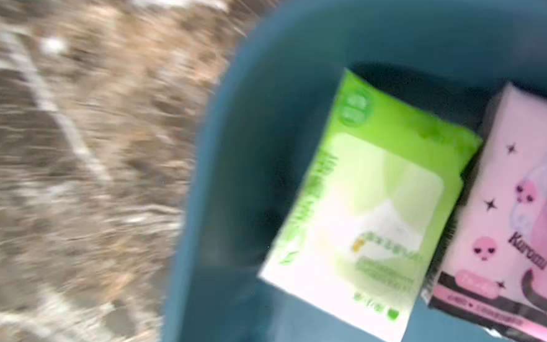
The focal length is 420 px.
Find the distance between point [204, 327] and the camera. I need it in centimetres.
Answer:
Roughly 12.9 cm.
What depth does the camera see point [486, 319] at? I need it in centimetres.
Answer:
Roughly 12.0 cm.
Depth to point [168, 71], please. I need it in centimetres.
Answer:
Roughly 19.5 cm.
